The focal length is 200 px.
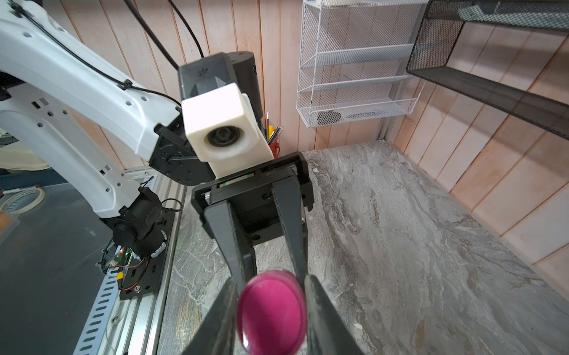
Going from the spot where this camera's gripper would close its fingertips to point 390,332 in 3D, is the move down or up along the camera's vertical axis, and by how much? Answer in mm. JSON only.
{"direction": "down", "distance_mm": 190}

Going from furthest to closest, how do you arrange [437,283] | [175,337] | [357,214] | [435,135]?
[435,135] → [357,214] → [437,283] → [175,337]

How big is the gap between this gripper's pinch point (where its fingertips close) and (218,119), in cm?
8.2

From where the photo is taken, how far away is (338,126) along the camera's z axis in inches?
29.40

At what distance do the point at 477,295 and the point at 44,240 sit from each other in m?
0.93

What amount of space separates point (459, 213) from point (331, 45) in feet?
1.75

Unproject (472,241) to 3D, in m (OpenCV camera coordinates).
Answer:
(0.438, 0.137, 0.435)

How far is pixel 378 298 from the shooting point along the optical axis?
1.189 feet

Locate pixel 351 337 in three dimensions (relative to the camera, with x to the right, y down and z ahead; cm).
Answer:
(2.4, 4.7, 6.2)

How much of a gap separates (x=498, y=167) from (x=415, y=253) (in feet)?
0.90

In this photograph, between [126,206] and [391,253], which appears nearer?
[126,206]

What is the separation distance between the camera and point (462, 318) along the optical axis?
1.100 feet

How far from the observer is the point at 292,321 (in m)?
0.09

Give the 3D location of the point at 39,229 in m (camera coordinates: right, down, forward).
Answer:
(-0.594, 0.129, 0.504)

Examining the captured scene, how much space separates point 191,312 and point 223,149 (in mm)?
364

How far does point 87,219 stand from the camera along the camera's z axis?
0.52 m

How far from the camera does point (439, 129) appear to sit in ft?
1.88

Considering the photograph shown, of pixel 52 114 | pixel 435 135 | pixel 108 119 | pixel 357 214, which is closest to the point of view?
pixel 108 119

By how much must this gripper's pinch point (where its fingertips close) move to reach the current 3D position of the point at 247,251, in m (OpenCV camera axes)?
(-0.019, 0.002, 0.051)

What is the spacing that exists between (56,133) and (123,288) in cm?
28.3

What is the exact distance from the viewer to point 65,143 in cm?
27.2

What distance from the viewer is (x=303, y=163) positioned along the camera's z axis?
0.583ft

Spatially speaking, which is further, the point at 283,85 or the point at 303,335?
the point at 283,85

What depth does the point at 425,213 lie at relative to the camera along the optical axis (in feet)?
1.62

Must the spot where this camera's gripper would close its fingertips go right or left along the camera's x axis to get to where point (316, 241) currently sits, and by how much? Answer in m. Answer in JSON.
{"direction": "right", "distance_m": 0.099}

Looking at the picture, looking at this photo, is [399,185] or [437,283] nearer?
[437,283]

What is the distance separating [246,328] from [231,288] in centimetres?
1.7
